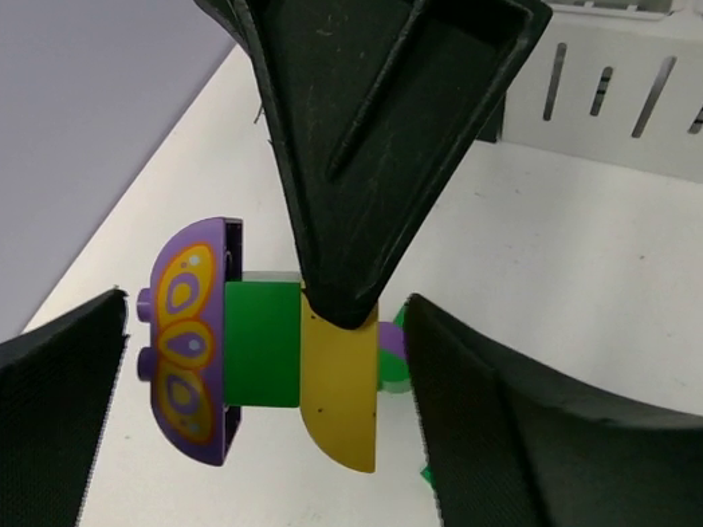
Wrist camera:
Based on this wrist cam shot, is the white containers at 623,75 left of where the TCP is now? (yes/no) no
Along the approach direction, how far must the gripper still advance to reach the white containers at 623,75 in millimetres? 224
